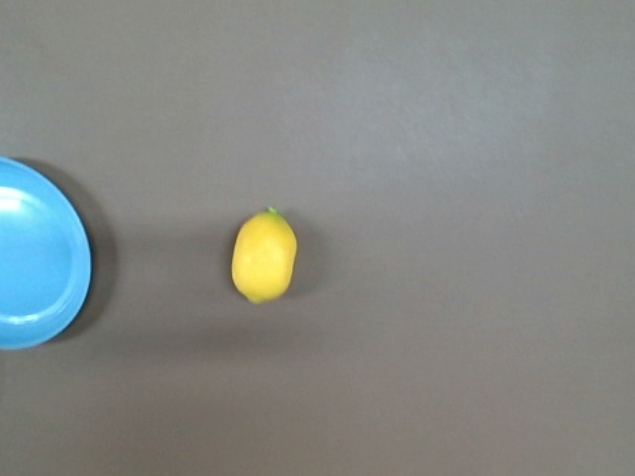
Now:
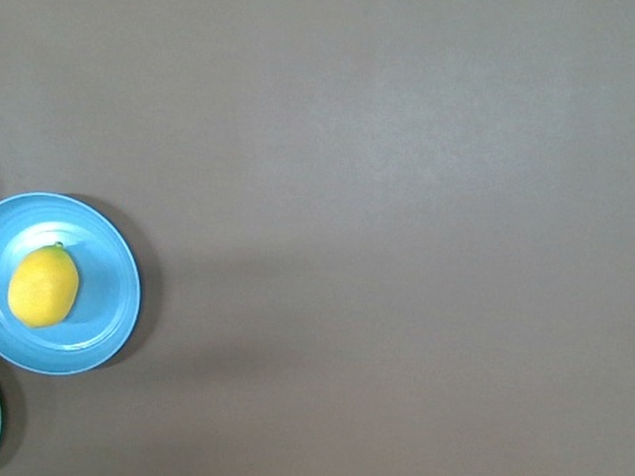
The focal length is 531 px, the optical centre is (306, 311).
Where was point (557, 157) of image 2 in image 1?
[535, 141]
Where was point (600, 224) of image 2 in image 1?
[576, 214]
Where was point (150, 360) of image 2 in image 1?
[103, 337]
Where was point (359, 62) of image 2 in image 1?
[330, 28]
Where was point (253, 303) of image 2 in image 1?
[211, 282]
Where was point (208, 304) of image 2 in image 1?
[164, 281]
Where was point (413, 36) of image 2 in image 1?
[388, 3]
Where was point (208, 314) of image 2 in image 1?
[163, 291]
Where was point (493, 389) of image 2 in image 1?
[457, 381]
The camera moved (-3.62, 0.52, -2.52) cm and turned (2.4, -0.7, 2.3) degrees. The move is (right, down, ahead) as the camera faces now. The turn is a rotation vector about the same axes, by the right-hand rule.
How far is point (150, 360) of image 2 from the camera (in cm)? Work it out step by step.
Match in image 1: (103, 337)
Lens distortion: small
Corrected for the turn = (103, 337) rotated by (-2.4, 0.7, -2.3) degrees = (111, 367)
Shift in x = 111 - 150 = -39 px
Pixels from centre = 111 - 306 = -195 px
Depth = (focal length * move right - pixels from centre * move ahead) / shift = (531 * (-3.62) - (-195) * (-2.52)) / (-39) = (-1922.22 - 491.4) / (-39) = -2413.62 / (-39) = 61.9 cm
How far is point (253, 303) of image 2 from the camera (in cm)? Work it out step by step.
Match in image 1: (211, 282)
Lens distortion: small
Corrected for the turn = (211, 282) rotated by (-2.4, 0.7, -2.3) degrees = (217, 308)
Shift in x = 217 - 253 = -36 px
Pixels from centre = 217 - 306 = -89 px
Depth = (focal length * move right - pixels from centre * move ahead) / shift = (531 * (-3.62) - (-89) * (-2.52)) / (-36) = (-1922.22 - 224.28) / (-36) = -2146.5 / (-36) = 59.6 cm
